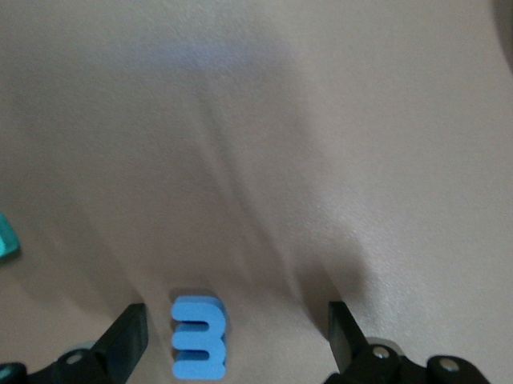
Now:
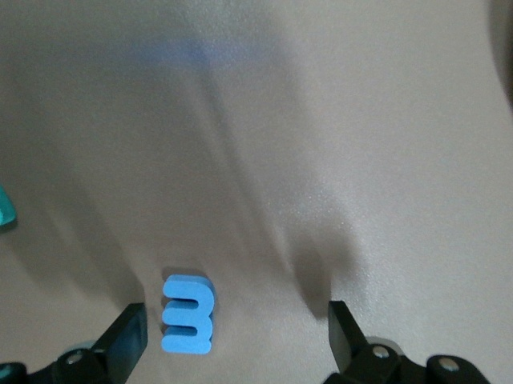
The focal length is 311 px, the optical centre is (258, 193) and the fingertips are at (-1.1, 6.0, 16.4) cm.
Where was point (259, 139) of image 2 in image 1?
[261, 149]
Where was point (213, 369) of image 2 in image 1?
out of view
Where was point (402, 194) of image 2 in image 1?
[416, 196]
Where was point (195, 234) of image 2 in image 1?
[201, 253]
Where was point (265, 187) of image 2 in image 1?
[271, 199]
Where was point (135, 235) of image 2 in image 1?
[139, 256]
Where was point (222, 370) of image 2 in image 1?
out of view
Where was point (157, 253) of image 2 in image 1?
[163, 274]
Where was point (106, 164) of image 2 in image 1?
[106, 185]
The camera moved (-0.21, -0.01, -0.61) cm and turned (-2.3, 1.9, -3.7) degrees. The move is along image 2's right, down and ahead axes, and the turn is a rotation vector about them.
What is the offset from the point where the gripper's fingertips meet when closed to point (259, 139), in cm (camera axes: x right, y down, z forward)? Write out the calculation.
Same point in image 1: (261, 149)
Lens distortion: small
Corrected for the turn = (261, 149) rotated by (2.3, -1.9, 3.7) degrees = (254, 136)
Parallax in x = 254 − 259 = -5 px, too small to triangulate
Depth ≈ 14.4 cm
Right of the camera = (x − centre x) × depth ÷ focal length = (259 − 258) × 14.4 ÷ 311 = 0.0 cm
Down from the camera = (y − centre y) × depth ÷ focal length = (139 − 193) × 14.4 ÷ 311 = -2.5 cm
From the fingertips = (right, down, depth) − fingertips = (0.0, -2.5, 14.4) − (-1.1, 6.0, 16.4) = (1.1, -8.5, -2.0) cm
Would the fingertips close on that exact spot? no
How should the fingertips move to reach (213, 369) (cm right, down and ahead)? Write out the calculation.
Same point in image 1: out of view, so can't triangulate
Depth ≈ 15.8 cm
Right of the camera = (x − centre x) × depth ÷ focal length = (213 − 258) × 15.8 ÷ 311 = -2.3 cm
Down from the camera = (y − centre y) × depth ÷ focal length = (369 − 193) × 15.8 ÷ 311 = 8.9 cm
From the fingertips = (right, down, depth) − fingertips = (-2.3, 8.9, 15.8) − (-1.1, 6.0, 16.4) = (-1.2, 2.9, -0.6) cm
Would the fingertips close on that exact spot? no
